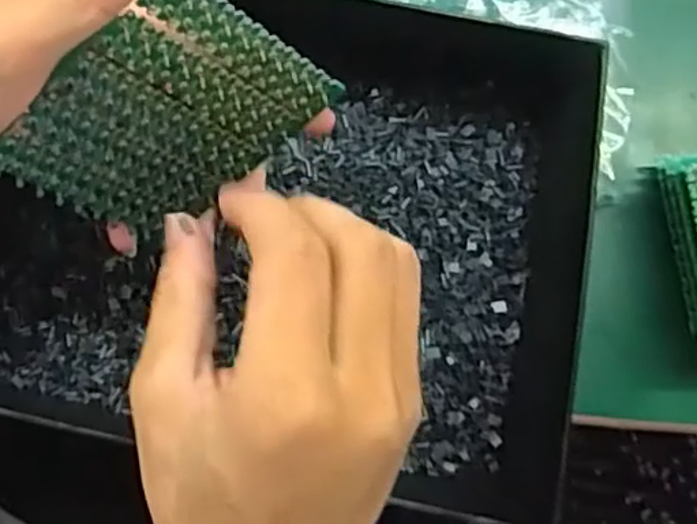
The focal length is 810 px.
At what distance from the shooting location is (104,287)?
0.333 metres

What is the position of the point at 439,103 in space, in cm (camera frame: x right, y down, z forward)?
(4.0, -7.1, 36.2)

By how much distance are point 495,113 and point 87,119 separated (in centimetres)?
19.5

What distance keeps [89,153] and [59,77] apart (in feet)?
0.102

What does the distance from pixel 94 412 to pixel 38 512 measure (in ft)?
0.220

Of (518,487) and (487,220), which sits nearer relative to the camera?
(487,220)

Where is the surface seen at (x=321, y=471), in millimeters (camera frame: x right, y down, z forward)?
(-8, 51, 212)

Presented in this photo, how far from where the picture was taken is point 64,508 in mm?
493

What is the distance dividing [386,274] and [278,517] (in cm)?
6.8

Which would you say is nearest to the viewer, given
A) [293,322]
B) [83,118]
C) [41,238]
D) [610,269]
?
[293,322]

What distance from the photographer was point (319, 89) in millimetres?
258

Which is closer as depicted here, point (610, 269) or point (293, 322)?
point (293, 322)

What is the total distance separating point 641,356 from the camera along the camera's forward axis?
0.407 m

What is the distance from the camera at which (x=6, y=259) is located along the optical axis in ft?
1.107

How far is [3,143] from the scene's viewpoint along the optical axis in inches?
9.07

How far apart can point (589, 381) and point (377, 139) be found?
149mm

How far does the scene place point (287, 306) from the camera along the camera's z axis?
0.682ft

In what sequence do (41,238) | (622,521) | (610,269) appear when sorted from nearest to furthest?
(41,238) → (610,269) → (622,521)

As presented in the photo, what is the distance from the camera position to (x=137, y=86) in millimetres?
233

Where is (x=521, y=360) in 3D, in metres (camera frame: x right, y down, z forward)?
(0.070, 0.039, 0.362)

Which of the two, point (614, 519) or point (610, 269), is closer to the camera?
point (610, 269)

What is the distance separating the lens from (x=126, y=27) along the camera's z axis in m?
0.216

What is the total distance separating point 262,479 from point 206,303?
57mm
